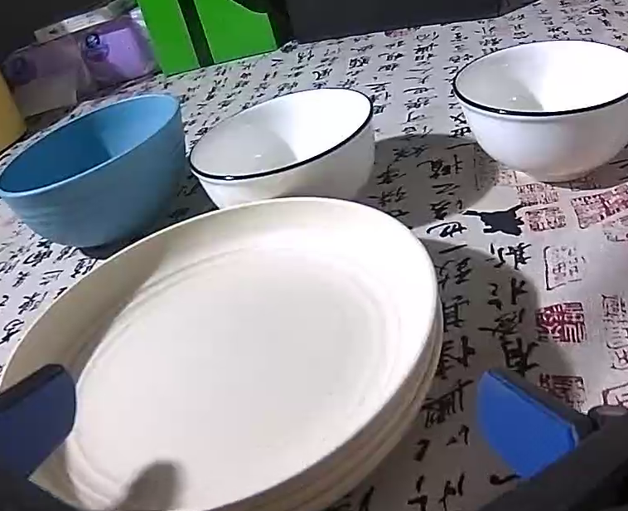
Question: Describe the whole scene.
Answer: A stack of cream plates sits in front of a blue bowl and two white bowls with dark rims, all on a pale cloth printed with black East Asian calligraphy and red seal marks. Blue-padded gripper fingers reach in from the lower left and right. Behind the bowls are a bright green object with a dark stripe and some purple packaging.

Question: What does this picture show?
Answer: It shows a gripper's view of stacked cream plates and three bowls on a tablecloth covered in calligraphy.

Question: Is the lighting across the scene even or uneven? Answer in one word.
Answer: Uneven

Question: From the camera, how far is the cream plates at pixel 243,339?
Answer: 296 millimetres.

